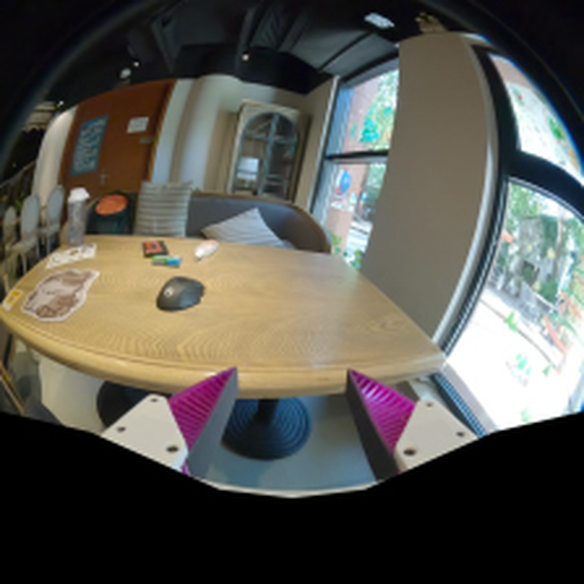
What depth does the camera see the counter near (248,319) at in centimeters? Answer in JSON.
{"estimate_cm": 42.5}
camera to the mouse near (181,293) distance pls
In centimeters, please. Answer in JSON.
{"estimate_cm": 40.3}
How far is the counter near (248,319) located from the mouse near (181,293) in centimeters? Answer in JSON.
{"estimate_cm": 14.2}
